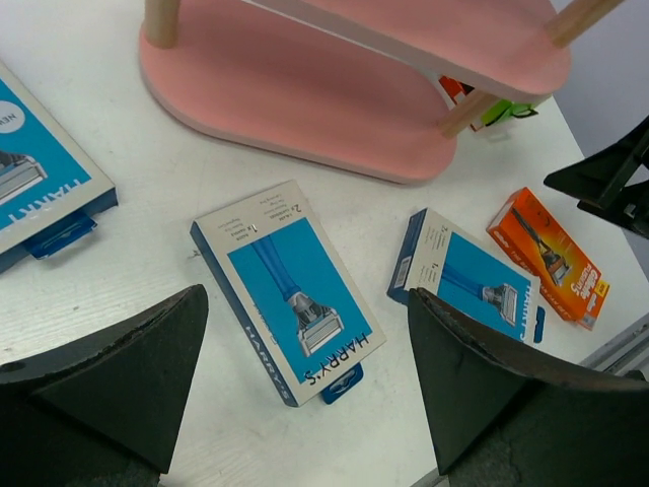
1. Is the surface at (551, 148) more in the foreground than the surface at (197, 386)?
no
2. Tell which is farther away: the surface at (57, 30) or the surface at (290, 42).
surface at (290, 42)
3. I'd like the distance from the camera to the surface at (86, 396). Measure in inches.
2.9
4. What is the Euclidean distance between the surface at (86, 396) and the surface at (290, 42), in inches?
18.7
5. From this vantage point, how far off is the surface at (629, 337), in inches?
24.0
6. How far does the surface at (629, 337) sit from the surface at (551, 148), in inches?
12.8
